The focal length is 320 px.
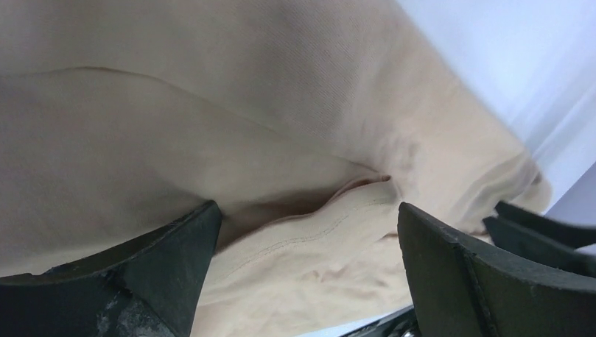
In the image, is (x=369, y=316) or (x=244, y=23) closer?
(x=244, y=23)

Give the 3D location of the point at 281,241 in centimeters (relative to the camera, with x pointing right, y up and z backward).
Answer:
(-0.9, -4.1, -17.6)

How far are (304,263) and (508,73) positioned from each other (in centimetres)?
19.2

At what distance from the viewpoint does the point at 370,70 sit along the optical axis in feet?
0.484

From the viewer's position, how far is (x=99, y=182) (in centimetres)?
11.6

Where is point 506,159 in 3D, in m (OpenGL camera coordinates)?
(0.198, 0.009, -0.293)

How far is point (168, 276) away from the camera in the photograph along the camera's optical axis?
0.099 meters

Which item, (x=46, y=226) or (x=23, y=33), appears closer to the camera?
(x=23, y=33)

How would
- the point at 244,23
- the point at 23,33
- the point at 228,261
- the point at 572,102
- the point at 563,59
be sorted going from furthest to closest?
the point at 572,102
the point at 563,59
the point at 228,261
the point at 244,23
the point at 23,33

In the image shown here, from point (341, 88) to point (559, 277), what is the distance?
0.103m

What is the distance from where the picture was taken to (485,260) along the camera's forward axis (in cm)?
8.0

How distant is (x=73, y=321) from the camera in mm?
60

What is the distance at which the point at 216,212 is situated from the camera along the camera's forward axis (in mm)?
148

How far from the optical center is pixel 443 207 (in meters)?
0.286

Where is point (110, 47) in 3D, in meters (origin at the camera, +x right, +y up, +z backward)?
(-0.054, 0.035, -0.093)

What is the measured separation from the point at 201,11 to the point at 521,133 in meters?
0.314

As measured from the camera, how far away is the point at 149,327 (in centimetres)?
8.7

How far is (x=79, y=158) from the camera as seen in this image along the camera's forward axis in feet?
0.355

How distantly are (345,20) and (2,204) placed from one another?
135 mm

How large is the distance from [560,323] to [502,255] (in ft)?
0.107

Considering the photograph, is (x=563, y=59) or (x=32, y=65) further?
(x=563, y=59)

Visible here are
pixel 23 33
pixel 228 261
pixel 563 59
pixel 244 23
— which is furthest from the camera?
pixel 563 59

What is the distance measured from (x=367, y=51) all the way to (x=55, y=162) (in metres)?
0.125
